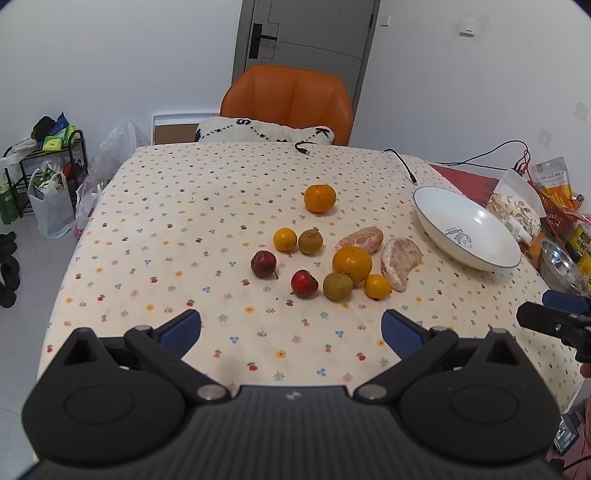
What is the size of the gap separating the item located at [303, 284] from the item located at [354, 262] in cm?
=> roughly 2.6 centimetres
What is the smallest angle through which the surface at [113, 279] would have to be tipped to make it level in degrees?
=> roughly 0°
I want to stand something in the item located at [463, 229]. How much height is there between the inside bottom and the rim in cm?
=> roughly 3.4 centimetres
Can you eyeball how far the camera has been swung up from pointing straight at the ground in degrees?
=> roughly 52°
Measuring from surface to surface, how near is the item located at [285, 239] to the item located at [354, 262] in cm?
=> roughly 4.5 centimetres
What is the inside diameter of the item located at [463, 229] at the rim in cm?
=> roughly 19.7 centimetres
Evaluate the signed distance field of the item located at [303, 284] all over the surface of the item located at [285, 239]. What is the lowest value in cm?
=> roughly 4.7 centimetres
